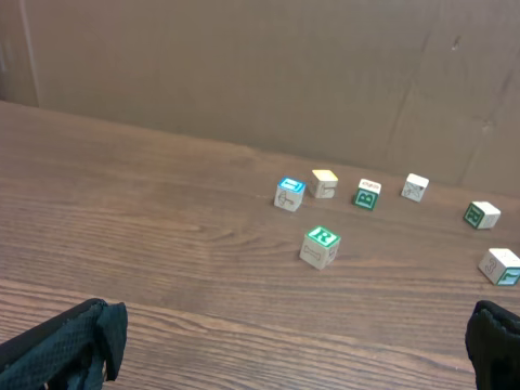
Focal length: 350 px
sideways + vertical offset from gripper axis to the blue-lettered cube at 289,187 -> 0.9 centimetres right; 11.6 centimetres down
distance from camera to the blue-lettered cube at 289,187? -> 45.0 centimetres
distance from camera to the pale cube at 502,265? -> 39.1 centimetres
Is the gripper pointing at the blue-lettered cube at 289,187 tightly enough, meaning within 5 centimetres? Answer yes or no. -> No
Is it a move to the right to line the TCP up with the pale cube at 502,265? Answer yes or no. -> Yes
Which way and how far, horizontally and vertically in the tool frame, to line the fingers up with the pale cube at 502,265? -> 24.6 centimetres right; 17.0 centimetres down
